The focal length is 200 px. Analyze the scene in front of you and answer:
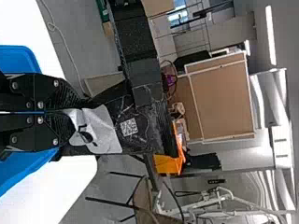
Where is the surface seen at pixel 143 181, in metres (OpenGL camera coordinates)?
(-0.059, -0.666, -1.937)

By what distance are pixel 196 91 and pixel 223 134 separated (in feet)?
3.04

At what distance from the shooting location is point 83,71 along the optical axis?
7.279ft

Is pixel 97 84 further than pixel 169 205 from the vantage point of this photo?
No

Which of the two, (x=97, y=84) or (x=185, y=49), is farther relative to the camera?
(x=185, y=49)

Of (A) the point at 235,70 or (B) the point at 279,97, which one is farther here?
(B) the point at 279,97

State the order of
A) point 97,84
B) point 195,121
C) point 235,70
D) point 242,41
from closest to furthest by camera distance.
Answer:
point 97,84 → point 235,70 → point 195,121 → point 242,41

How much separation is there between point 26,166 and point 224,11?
5.08 metres

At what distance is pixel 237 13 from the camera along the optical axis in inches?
175.00

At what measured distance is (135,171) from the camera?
2.91m

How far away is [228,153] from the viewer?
475.2cm

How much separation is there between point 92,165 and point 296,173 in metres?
4.94

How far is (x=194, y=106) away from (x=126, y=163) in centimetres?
163.8

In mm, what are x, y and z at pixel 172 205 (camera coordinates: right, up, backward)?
(440, -1817, -3924)

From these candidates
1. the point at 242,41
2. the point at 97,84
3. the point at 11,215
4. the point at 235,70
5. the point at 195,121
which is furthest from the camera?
the point at 242,41

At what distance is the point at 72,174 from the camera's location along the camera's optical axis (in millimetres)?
589

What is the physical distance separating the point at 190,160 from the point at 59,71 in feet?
15.61

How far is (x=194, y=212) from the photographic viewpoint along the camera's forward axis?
11.373 ft

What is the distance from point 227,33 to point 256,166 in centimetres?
299.9

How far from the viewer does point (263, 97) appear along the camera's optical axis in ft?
12.96

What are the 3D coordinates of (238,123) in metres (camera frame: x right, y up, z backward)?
(1.539, -0.202, -3.537)

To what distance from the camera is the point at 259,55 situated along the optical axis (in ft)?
14.63

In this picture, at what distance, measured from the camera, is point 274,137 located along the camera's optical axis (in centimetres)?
410.8
